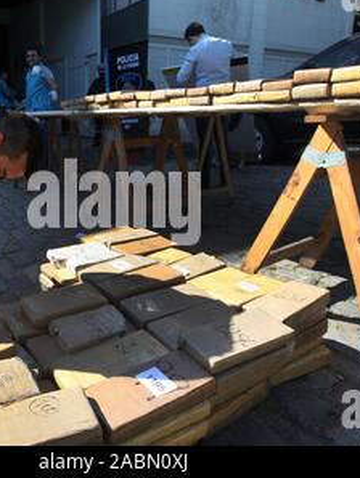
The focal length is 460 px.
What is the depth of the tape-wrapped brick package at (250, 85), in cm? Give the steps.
Edge pixels: (234, 87), (261, 84)
Physical size ≈ 14.1 cm
Size in the image = √((261 - 234)² + (87 - 84)²) = 27 px
Distance from the camera = focal length × physical size / size in the image = 460 × 14.1 / 27 = 240.2 cm
